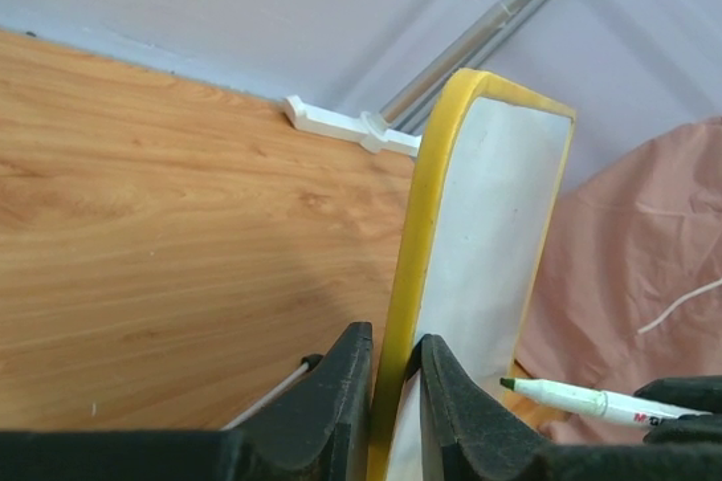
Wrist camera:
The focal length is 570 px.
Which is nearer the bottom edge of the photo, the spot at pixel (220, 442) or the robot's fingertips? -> the spot at pixel (220, 442)
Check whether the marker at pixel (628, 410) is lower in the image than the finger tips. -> yes
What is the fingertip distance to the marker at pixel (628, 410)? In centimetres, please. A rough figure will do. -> 8
